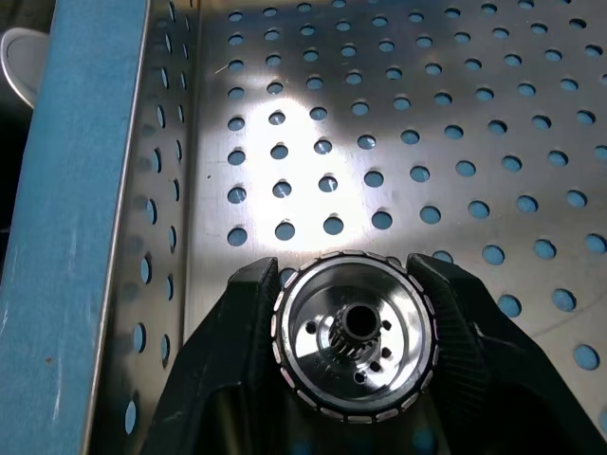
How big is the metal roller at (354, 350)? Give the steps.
Real size ≈ 3.5 cm
Endpoints: (354, 252), (354, 421)
Size in the image = 421 − 252 = 169 px
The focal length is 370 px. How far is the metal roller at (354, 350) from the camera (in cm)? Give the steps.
Depth = focal length × real size ÷ size in the image = 370 × 3.5 ÷ 169 = 7.7 cm
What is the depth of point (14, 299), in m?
0.088
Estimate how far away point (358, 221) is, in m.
0.123
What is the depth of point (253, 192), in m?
0.129
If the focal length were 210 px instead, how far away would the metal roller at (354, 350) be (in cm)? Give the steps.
Depth = focal length × real size ÷ size in the image = 210 × 3.5 ÷ 169 = 4.3 cm
